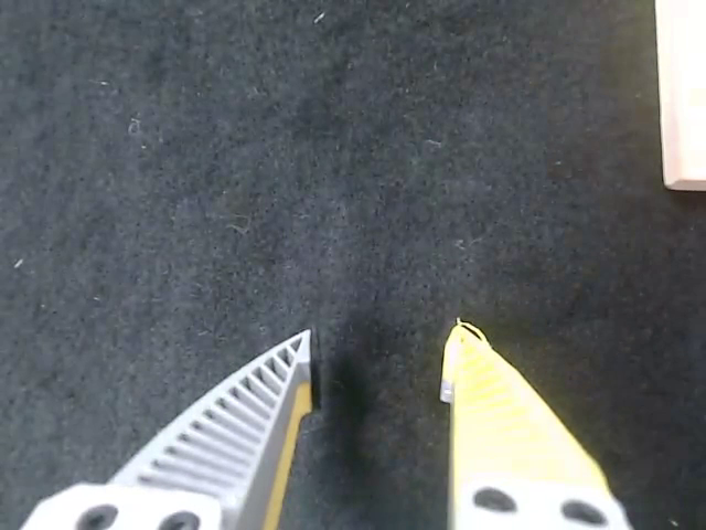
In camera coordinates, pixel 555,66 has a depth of 0.140 meters.
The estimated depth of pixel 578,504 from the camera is 0.071 meters.
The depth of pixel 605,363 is 0.131 meters.
